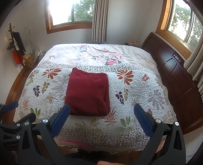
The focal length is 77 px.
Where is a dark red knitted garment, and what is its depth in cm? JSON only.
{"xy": [88, 93], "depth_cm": 38.9}
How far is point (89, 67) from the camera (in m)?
0.735
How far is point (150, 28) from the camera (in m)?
1.148
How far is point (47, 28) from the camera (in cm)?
135.2
